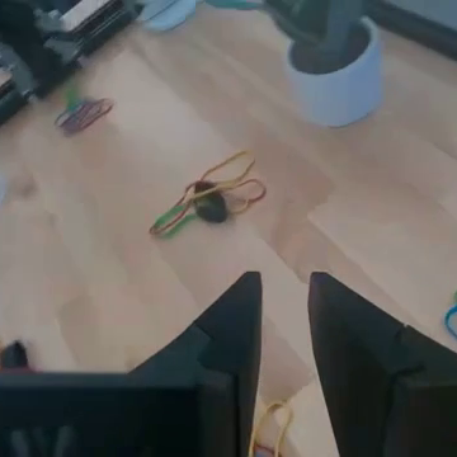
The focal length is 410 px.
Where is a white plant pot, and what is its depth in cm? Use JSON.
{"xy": [338, 95], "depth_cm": 42.1}
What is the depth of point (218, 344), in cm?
6.6
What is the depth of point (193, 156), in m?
0.51
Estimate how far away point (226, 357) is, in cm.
6.3
